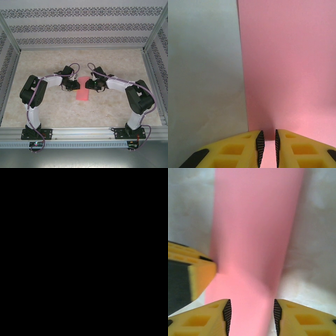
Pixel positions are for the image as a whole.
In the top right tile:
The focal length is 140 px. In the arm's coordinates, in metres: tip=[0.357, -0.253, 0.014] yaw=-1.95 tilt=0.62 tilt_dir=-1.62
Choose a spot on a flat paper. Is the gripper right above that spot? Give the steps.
Flat paper: pixel (304, 70)
Where the gripper would land: (267, 135)
Gap right in the picture ≈ 0.028 m
Gap up in the picture ≈ 0.042 m
Picture right, in the arm's axes = (cos(yaw), sin(yaw)) = (cos(-1.95), sin(-1.95)) = (-0.370, -0.929)
Picture up, in the arm's axes = (-sin(yaw), cos(yaw)) = (0.929, -0.370)
Move = gap right * picture right + gap up * picture up = 0.028 * (-0.370, -0.929) + 0.042 * (0.929, -0.370) = (0.029, -0.042) m
Target = tip + move = (0.357, -0.253) + (0.029, -0.042) = (0.386, -0.295) m
Distance to move = sqrt(0.029^2 + (-0.042)^2) = 0.051 m
Lined up (within 0.02 m)? 0.051 >= 0.02, so no
